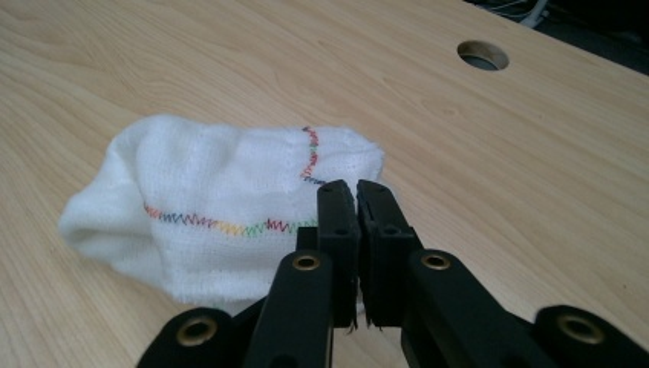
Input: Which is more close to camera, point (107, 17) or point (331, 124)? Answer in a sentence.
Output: Pretty sure it's point (331, 124).
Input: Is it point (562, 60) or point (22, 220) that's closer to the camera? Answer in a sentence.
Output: Point (22, 220) is the nearer one.
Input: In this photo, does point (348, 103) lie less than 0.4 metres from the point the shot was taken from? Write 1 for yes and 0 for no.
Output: 1
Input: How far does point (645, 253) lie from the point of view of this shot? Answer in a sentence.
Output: The depth is 0.205 metres.
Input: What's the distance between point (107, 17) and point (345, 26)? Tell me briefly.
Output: roughly 0.228 metres
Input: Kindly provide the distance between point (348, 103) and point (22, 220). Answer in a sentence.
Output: They're about 0.224 metres apart.
